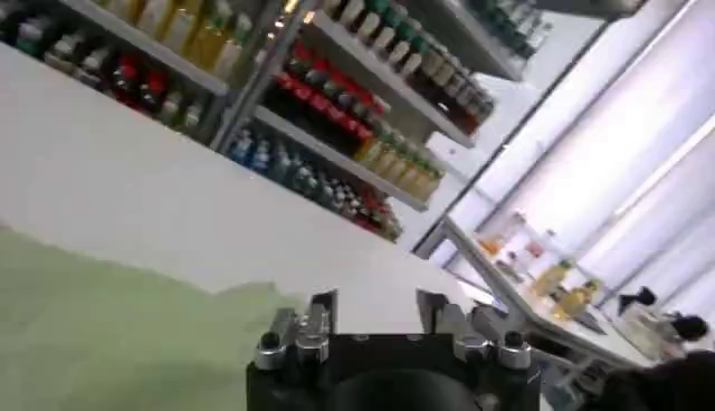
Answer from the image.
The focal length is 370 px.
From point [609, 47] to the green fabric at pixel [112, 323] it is 10 ft.
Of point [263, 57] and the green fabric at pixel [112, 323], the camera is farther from point [263, 57].
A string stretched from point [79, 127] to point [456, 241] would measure 4 ft.
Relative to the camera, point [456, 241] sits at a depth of 5 ft.
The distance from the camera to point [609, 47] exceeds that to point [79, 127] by 6 ft.
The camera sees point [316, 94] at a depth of 4 ft.
